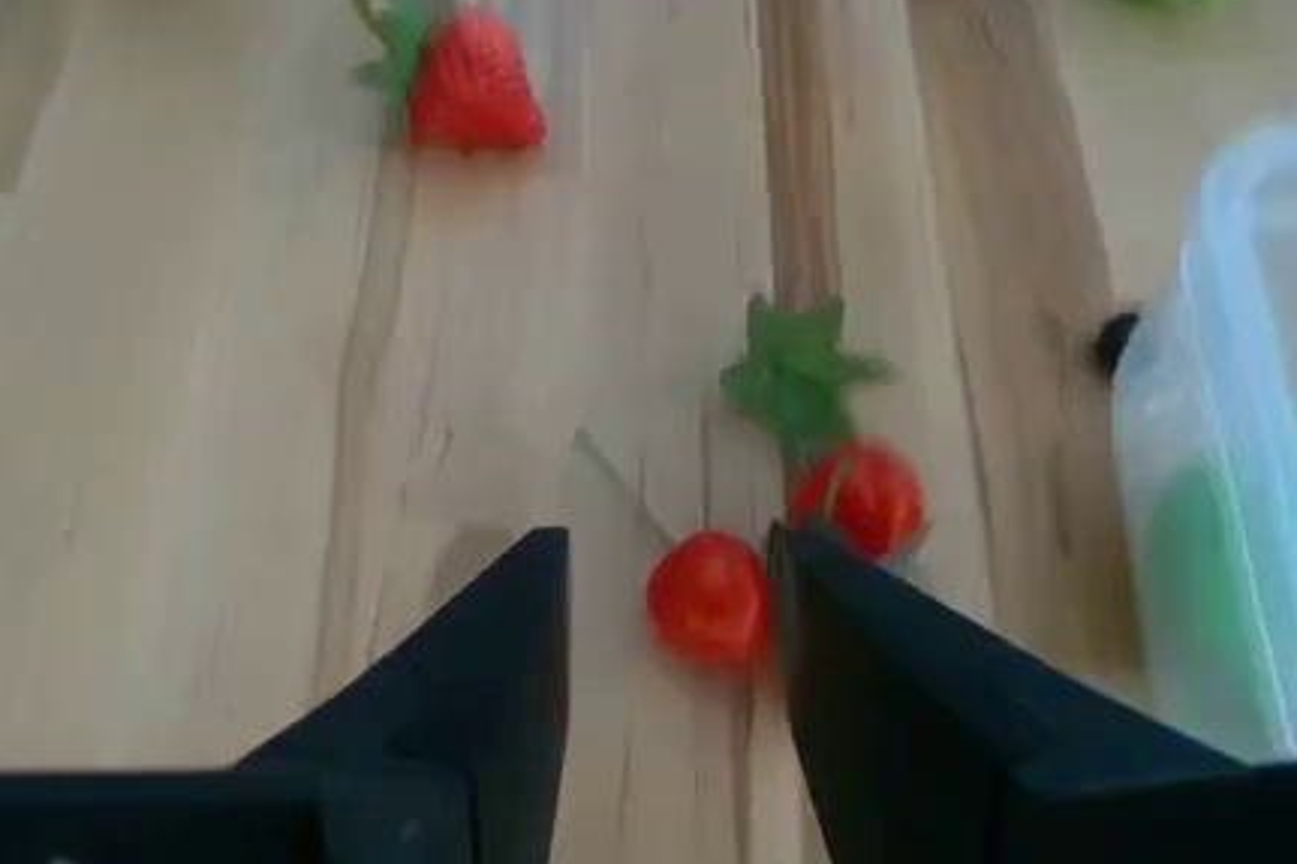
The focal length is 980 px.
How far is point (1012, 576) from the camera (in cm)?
21.0
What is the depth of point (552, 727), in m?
0.087
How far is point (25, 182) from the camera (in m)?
0.228
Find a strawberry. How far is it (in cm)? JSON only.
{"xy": [449, 70], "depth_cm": 22.5}
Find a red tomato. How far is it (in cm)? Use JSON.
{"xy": [705, 579], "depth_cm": 18.2}
